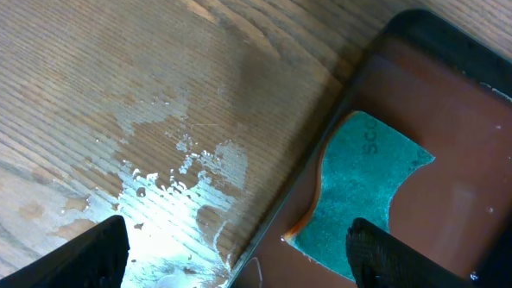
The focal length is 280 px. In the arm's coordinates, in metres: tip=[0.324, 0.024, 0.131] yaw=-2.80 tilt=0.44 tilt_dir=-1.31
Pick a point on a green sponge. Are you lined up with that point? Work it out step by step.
Green sponge: pixel (372, 158)
Going straight down, the gripper lands at: (230, 170)
Offset right in the picture: about 0.104 m
Offset up in the picture: about 0.014 m
Picture right, in the arm's axes = (cos(yaw), sin(yaw)) = (cos(-2.80), sin(-2.80)) = (-0.942, -0.335)
Picture up, in the arm's axes = (-sin(yaw), cos(yaw)) = (0.335, -0.942)
Move = offset right * picture right + offset up * picture up = 0.104 * (-0.942, -0.335) + 0.014 * (0.335, -0.942) = (-0.093, -0.048) m
Goal = tip + move = (0.324, 0.024) + (-0.093, -0.048) = (0.231, -0.024) m
Length of the move = sqrt((-0.093)^2 + (-0.048)^2) = 0.105 m
Lined up (within 0.02 m)? 0.105 >= 0.02, so no
